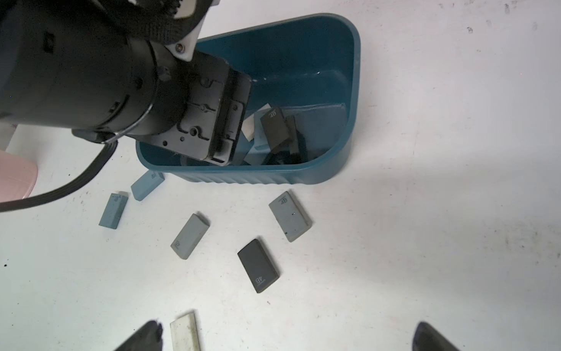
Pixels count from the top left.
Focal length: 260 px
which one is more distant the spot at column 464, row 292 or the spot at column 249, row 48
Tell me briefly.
My answer is the spot at column 249, row 48.
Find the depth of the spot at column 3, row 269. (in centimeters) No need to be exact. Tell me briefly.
Its depth is about 40cm.
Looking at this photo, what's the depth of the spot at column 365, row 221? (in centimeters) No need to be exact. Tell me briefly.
Maybe 24cm.
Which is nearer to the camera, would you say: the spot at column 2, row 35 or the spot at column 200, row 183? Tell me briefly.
Looks like the spot at column 2, row 35.
